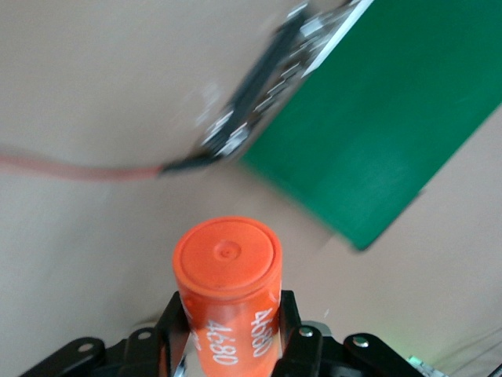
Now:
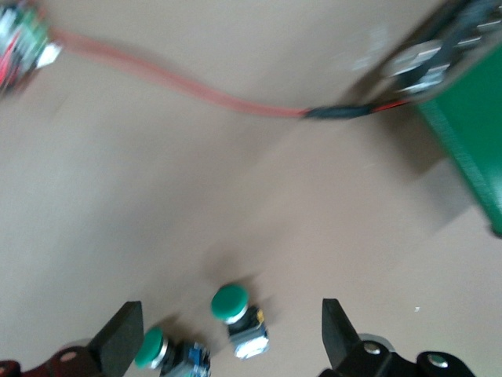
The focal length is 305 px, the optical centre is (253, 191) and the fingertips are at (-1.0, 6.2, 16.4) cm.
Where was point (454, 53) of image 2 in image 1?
[252, 115]
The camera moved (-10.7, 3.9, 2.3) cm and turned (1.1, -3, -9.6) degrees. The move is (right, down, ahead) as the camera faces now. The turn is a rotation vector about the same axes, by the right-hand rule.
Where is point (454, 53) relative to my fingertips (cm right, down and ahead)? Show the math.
In image 1: (252, 115)
Lens distortion: small
With the camera's turn undone = (252, 115) rotated by (-1.1, 3, 9.6) degrees = (280, 123)
Shift in x = 280 − 454 = -174 px
Pixels from centre = 280 − 253 = 27 px
Depth = (focal length × move right − pixels from centre × move ahead) ÷ shift = (305 × (-10.7) − 27 × 2.3) ÷ (-174) = (-3263.5 − 62.1) ÷ (-174) = -3325.6 ÷ (-174) = 19.1 cm
Right of the camera ≈ 12.8 cm
Down from the camera ≈ -8.8 cm
Offset = (right, down, depth) − fingertips = (12.8, -8.8, 19.1) − (-1.0, 6.2, 16.4) = (13.8, -15.0, 2.7) cm
Between the fingers? no
